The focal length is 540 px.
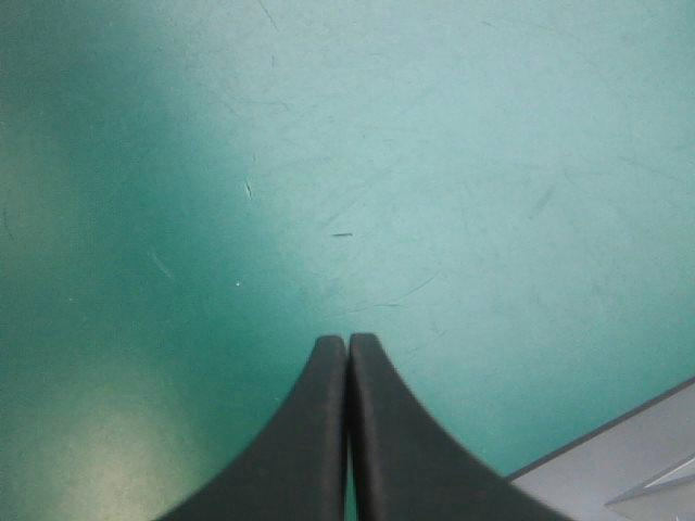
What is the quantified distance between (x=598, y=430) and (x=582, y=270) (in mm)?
67

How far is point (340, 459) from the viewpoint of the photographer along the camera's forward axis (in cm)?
7.4

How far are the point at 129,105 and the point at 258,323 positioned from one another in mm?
114

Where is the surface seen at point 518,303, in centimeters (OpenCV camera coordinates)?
(7.6, 3.0, 23.3)

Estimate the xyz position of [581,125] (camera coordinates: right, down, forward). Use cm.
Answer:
(11.1, -5.1, 25.2)

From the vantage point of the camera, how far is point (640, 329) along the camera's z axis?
9.22 inches

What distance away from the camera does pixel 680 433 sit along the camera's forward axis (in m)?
0.227

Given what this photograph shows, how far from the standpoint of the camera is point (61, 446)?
0.697 feet

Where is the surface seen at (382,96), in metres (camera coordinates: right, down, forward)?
(0.018, -0.064, 0.250)

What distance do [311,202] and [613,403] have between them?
15.4 cm

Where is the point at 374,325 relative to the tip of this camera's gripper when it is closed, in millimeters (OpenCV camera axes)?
(11, 7, 108)

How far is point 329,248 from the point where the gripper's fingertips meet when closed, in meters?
0.116

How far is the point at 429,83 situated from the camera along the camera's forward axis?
25.2 cm

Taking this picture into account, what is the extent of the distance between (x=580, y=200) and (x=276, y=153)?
13.9 centimetres

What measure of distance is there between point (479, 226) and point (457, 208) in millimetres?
12

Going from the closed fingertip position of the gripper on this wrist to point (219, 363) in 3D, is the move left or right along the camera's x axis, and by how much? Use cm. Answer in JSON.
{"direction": "left", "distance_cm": 5.2}

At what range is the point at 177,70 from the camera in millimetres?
247

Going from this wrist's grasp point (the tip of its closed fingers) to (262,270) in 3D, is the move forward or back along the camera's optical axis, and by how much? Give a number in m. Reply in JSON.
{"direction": "forward", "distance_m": 0.109}

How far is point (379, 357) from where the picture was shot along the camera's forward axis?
103mm

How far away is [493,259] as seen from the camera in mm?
236

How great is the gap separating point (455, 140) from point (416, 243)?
5.2 centimetres

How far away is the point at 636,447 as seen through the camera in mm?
226
